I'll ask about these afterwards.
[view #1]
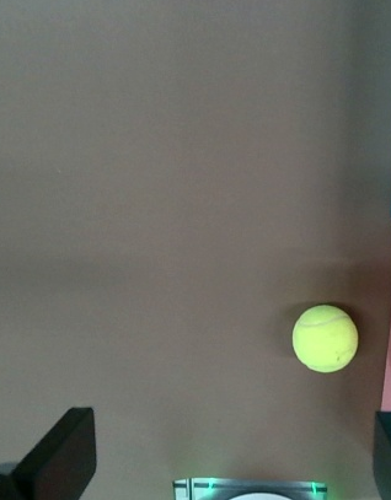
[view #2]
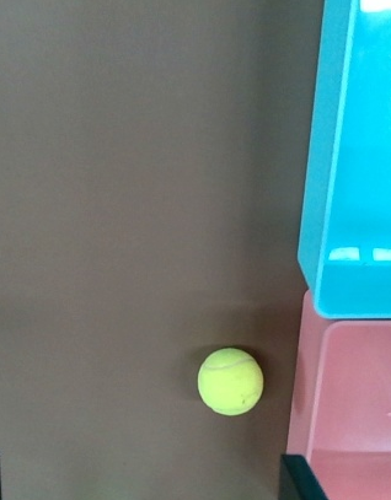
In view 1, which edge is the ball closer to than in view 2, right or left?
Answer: right
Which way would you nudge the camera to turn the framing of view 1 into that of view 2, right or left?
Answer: right
